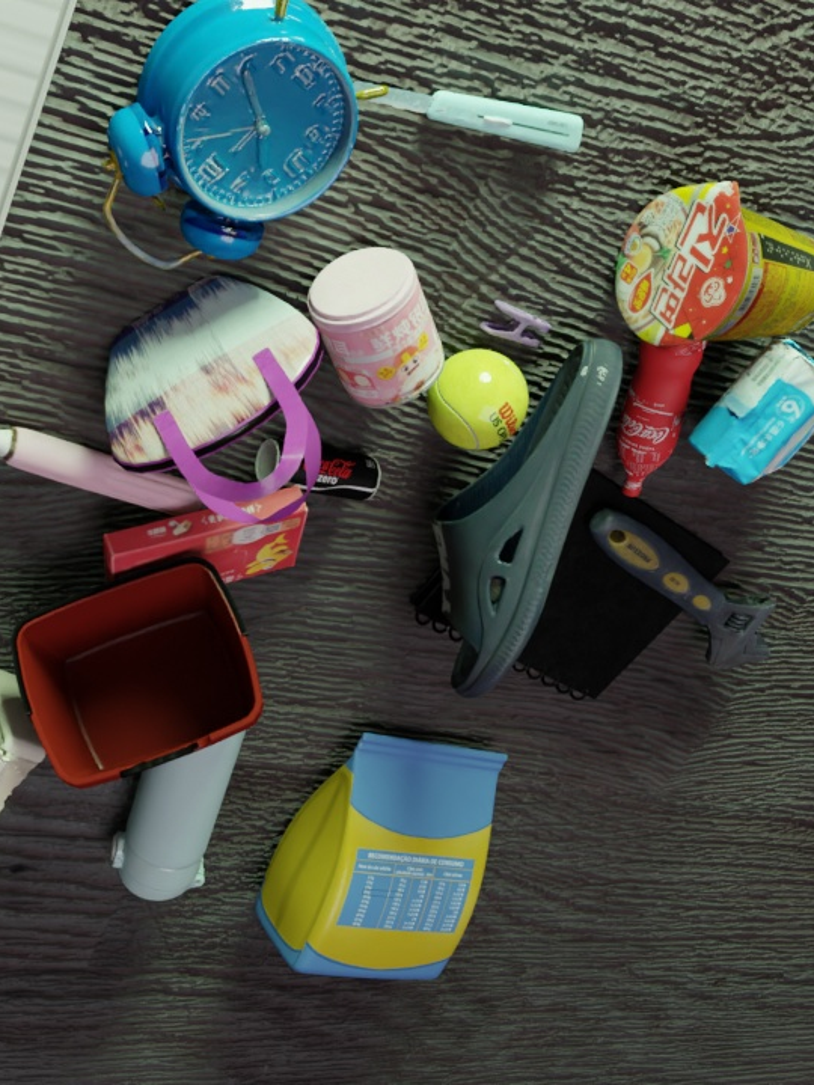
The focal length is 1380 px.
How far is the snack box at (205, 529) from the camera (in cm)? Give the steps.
Edges: (107, 572), (307, 521)
Real size across the view ≈ 13.7 cm
Size in pixels = sqrt((307 - 107)^2 + (572 - 521)^2) = 206 px
Depth = focal length * real size / size in pixels = 1380 * 13.7 / 206 = 91.8 cm
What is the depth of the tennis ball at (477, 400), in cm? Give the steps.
Edges: (477, 348), (478, 451)
Real size across the view ≈ 6.8 cm
Size in pixels = sqrt((478 - 477)^2 + (451 - 348)^2) = 103 px
Depth = focal length * real size / size in pixels = 1380 * 6.8 / 103 = 91.1 cm
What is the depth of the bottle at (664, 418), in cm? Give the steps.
Edges: (673, 344), (629, 497)
Real size across the view ≈ 11.2 cm
Size in pixels = sqrt((673 - 629)^2 + (497 - 344)^2) = 159 px
Depth = focal length * real size / size in pixels = 1380 * 11.2 / 159 = 97.2 cm
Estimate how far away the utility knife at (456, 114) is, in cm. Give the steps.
Edges: (356, 90), (583, 136)
Real size across the view ≈ 13.4 cm
Size in pixels = sqrt((583 - 356)^2 + (136 - 90)^2) = 232 px
Depth = focal length * real size / size in pixels = 1380 * 13.4 / 232 = 79.7 cm
